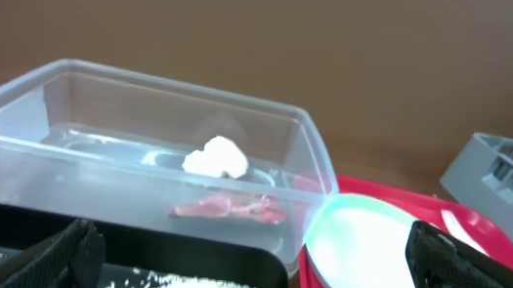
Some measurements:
Quick one: fingertip distance to the plate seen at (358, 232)? Answer in a sentence.
The plate sits 326mm from the gripper's fingertips.
